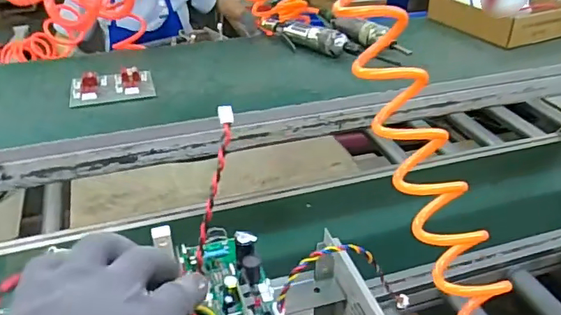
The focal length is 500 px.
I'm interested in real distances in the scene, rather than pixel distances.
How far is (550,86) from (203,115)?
571 mm

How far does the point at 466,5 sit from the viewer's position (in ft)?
3.040

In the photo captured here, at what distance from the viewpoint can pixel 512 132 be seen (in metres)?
1.527

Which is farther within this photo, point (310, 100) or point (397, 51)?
point (397, 51)

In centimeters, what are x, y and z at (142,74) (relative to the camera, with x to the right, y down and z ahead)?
(-20.8, -12.6, 75.0)

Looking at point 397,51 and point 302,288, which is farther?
point 397,51

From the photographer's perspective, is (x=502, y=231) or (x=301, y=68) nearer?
(x=301, y=68)

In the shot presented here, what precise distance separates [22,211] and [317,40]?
0.774m

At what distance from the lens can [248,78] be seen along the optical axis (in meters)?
0.775

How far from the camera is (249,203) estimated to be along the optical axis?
3.732 ft

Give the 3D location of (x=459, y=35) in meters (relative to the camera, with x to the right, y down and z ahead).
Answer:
(0.340, -0.232, 0.944)

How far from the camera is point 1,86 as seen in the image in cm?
72.8

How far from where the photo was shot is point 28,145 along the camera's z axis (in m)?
0.603

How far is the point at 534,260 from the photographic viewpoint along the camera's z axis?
1.015 m

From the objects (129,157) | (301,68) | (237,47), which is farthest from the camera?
(237,47)

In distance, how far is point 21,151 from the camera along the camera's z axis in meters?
0.603

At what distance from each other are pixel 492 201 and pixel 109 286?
3.459 ft

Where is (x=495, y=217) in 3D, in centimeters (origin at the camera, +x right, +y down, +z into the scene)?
(47.6, 13.2, 110.0)

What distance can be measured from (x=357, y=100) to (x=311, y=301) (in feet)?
0.957

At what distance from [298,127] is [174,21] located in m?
1.012

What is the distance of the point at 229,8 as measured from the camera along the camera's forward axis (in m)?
1.704

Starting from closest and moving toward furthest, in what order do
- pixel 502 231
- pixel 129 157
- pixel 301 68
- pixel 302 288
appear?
pixel 302 288
pixel 129 157
pixel 301 68
pixel 502 231

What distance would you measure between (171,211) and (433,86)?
656 millimetres
